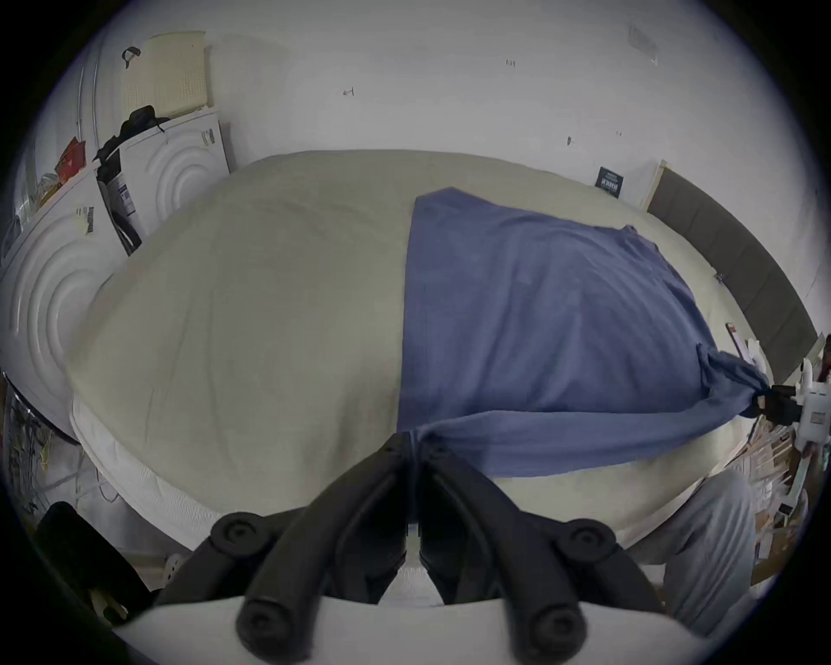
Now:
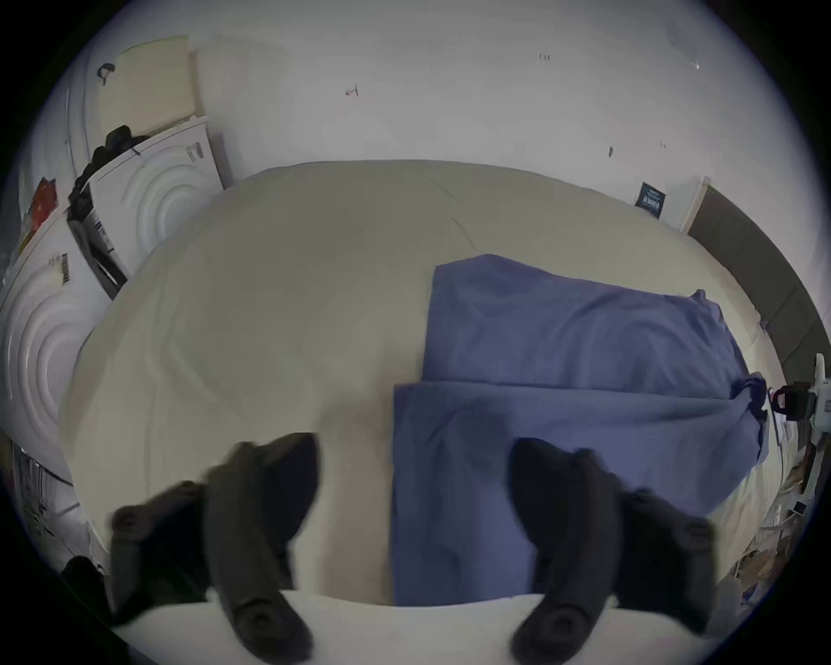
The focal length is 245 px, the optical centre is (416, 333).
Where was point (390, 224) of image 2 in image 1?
[385, 182]
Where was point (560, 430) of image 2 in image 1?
[499, 262]
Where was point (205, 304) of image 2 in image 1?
[251, 224]
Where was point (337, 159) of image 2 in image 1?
[333, 148]
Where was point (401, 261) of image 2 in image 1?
[395, 198]
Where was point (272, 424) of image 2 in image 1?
[317, 261]
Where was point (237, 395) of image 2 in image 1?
[289, 254]
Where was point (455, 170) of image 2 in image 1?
[433, 155]
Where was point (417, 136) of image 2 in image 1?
[402, 129]
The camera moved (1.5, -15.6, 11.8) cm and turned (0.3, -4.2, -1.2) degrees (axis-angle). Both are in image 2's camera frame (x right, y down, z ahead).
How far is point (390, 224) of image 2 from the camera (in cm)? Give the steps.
In image 1: (385, 182)
Lens distortion: too large to triangulate
Depth ≈ 34.3 cm
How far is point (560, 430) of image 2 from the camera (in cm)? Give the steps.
In image 1: (499, 262)
Lens distortion: too large to triangulate
Depth ≈ 15.5 cm
